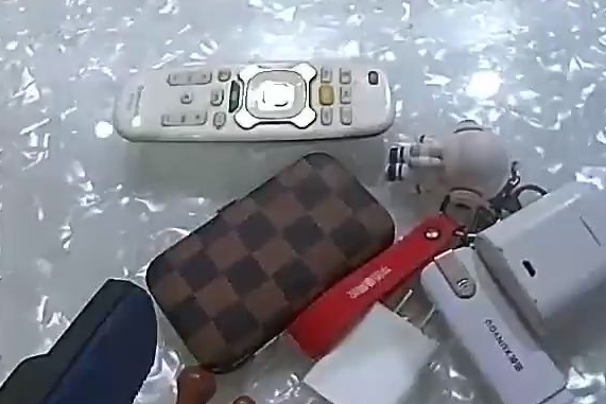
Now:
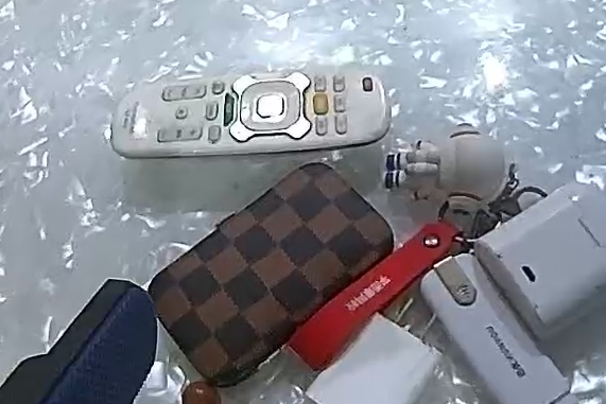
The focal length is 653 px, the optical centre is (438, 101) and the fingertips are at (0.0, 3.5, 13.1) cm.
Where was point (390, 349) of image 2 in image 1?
[389, 339]
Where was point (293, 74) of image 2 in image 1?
[299, 65]
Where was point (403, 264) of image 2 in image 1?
[404, 256]
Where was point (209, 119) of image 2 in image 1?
[214, 105]
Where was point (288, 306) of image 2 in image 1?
[287, 294]
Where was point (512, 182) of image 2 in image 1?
[513, 179]
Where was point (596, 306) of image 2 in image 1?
[594, 304]
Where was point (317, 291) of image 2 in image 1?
[317, 279]
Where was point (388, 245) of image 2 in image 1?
[389, 237]
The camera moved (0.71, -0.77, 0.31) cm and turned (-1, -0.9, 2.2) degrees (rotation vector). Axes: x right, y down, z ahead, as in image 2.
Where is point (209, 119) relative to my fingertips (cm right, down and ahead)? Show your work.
Match in image 1: (214, 105)
Lens distortion: small
Without the rotation = (214, 105) rotated by (1, 0.9, -2.2) degrees = (226, 102)
Disparity in x = 226 − 209 = 17 px
Pixels from centre = 226 − 438 = -212 px
Depth = (focal length × move right − pixels from centre × move ahead) / disparity = (653 × 0.71 − (-212) × 0.31) / 17 = (463.63 − (-65.72)) / 17 = 529.35 / 17 = 31.1 cm
Right of the camera ≈ -11.4 cm
Down from the camera ≈ 0.9 cm
From the fingertips = (right, down, depth) − fingertips = (-11.4, 0.9, 31.1) − (0.0, 3.5, 13.1) = (-11.4, -2.6, 18.0) cm
Would closing now pinch that exact spot? no
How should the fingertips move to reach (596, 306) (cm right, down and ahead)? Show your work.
Match in image 1: (594, 304)
Lens distortion: large, but it mostly cancels out here
Without the rotation = (594, 304) rotated by (1, 0.9, -2.2) degrees = (612, 286)
Disparity in y = 286 − 306 = -20 px
Pixels from centre = 286 − 101 = 185 px
Depth = (focal length × move down − pixels from centre × move ahead) / disparity = (653 × (-0.77) − 185 × 0.31) / (-20) = (-502.81 − 57.35) / (-20) = -560.16 / (-20) = 28.0 cm
Right of the camera ≈ 7.2 cm
Down from the camera ≈ 9.3 cm
From the fingertips = (right, down, depth) − fingertips = (7.2, 9.3, 28.0) − (0.0, 3.5, 13.1) = (7.2, 5.8, 14.9) cm
Would closing now pinch that exact spot? no
